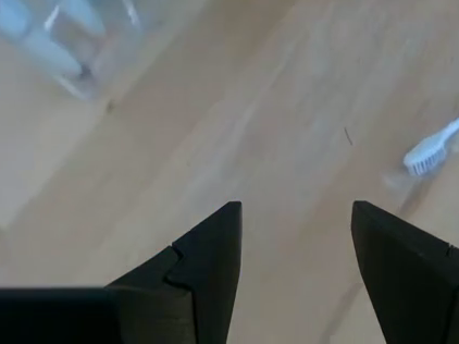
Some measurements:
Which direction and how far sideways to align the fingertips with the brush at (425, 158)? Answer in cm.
right 9.5 cm
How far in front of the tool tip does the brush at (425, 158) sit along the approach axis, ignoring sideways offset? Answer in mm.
116 mm
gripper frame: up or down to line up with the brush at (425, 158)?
down
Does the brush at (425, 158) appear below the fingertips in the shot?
no
